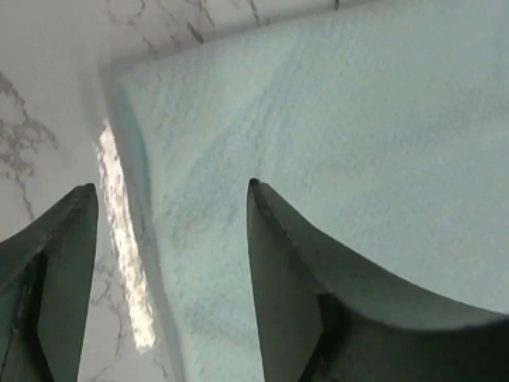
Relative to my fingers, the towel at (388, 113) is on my right.
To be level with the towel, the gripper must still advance 9.4 cm.
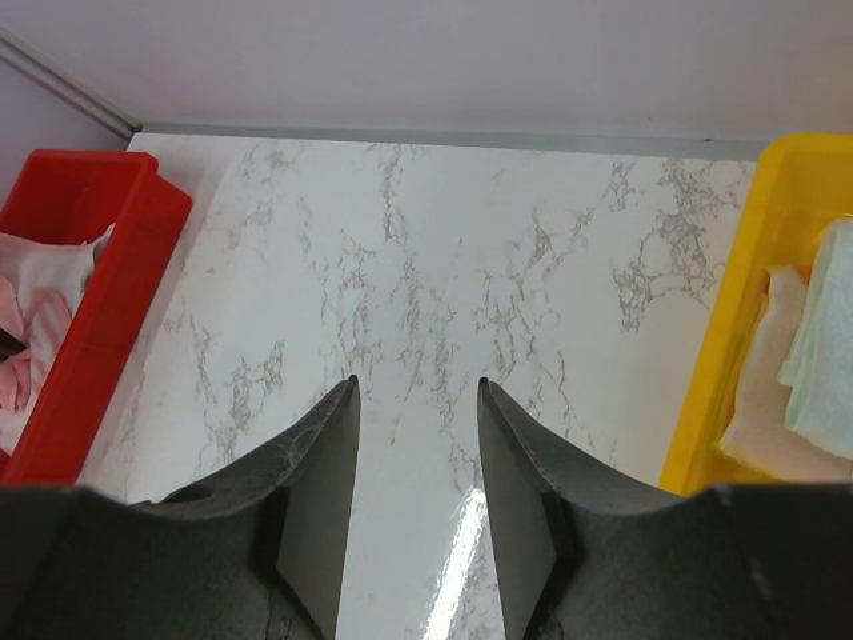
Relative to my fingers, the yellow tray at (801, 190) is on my right.
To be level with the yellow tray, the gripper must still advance 18.3 cm.
